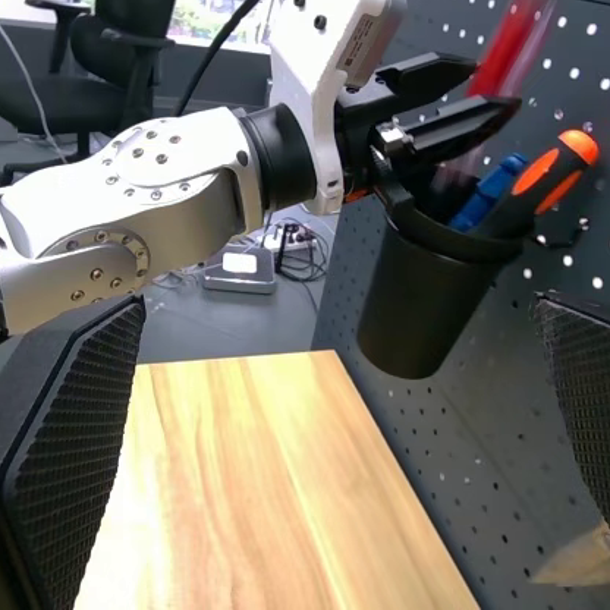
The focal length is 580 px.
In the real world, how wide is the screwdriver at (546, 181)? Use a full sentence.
The screwdriver at (546, 181) has a width of 2.3 centimeters.

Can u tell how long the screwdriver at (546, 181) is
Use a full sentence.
The longest visible dimension of the screwdriver at (546, 181) is 7.1 centimeters.

